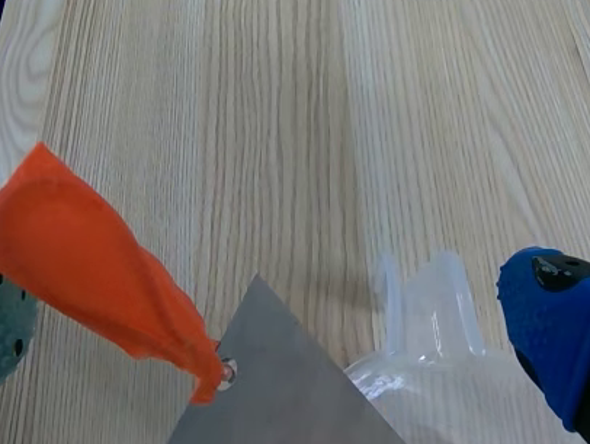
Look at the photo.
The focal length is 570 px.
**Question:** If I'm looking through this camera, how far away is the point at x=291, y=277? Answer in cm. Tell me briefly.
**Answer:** In camera coordinates, the point at x=291, y=277 has a depth of 27.2 cm.

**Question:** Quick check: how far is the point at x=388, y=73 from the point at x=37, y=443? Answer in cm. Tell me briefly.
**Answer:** The straight-line distance between the point at x=388, y=73 and the point at x=37, y=443 is 25.8 cm.

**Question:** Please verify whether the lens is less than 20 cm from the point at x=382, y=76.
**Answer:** No.

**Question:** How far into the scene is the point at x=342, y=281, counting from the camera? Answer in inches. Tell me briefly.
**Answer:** The point at x=342, y=281 appears at a camera distance of 10.7 in.

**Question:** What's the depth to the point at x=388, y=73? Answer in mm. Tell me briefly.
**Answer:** The point at x=388, y=73 appears at a camera distance of 329 mm.

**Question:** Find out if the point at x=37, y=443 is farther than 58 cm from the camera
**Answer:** No.

